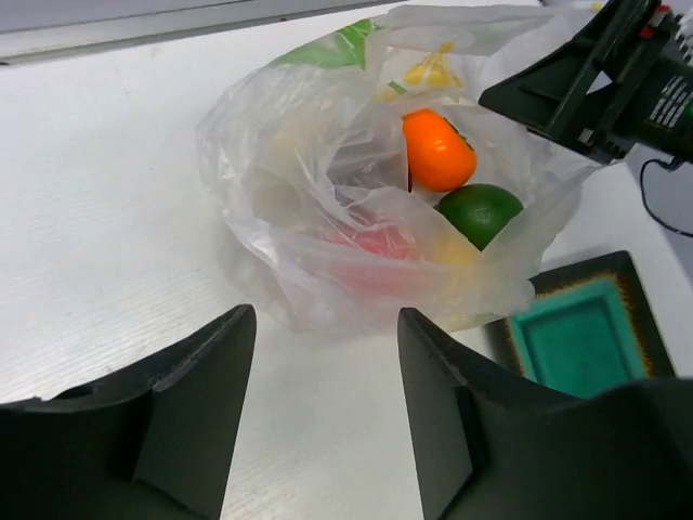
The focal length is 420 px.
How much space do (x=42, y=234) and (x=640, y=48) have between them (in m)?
0.438

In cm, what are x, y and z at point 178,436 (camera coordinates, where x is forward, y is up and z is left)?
(8.3, -3.3, 3.2)

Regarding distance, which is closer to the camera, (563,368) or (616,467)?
(616,467)

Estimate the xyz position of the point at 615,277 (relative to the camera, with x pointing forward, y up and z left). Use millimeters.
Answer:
(467, -11, -302)

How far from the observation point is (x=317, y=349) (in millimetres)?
351

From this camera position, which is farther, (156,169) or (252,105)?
(156,169)

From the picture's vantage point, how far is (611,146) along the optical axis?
31.9cm

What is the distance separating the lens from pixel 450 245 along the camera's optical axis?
1.034 feet

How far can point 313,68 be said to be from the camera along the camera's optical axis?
218 mm

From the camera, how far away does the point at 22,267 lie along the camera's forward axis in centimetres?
29.8

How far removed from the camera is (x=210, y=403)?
0.104m

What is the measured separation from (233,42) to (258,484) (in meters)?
0.388

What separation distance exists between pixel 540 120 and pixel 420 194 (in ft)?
0.402

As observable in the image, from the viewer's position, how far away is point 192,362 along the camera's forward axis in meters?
0.095

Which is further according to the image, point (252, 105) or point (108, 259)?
point (108, 259)

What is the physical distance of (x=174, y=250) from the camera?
0.334 metres

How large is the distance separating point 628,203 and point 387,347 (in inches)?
14.76

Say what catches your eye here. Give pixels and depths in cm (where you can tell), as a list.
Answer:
- red fruit (374, 239)
- orange fruit (439, 150): 37.0 cm
- green fruit (479, 211): 37.2 cm
